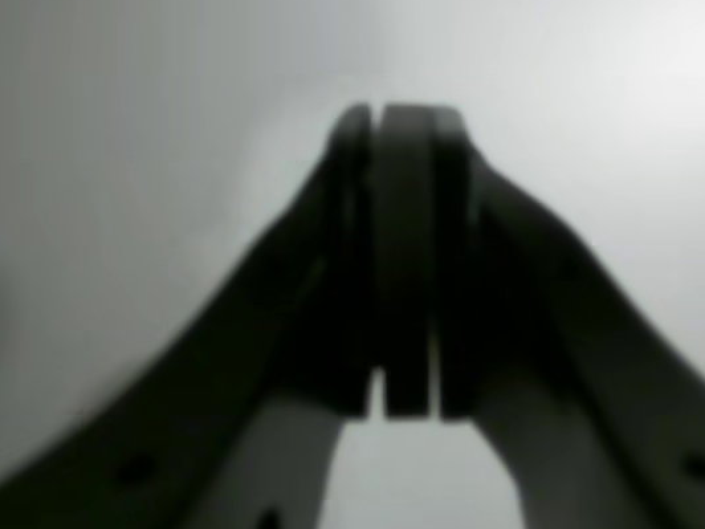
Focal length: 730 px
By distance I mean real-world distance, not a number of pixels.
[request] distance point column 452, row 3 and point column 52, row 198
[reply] Approximately 105 mm
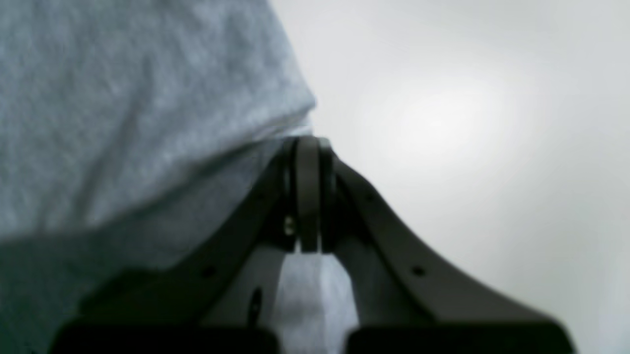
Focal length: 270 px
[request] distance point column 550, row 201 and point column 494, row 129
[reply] Approximately 62 mm
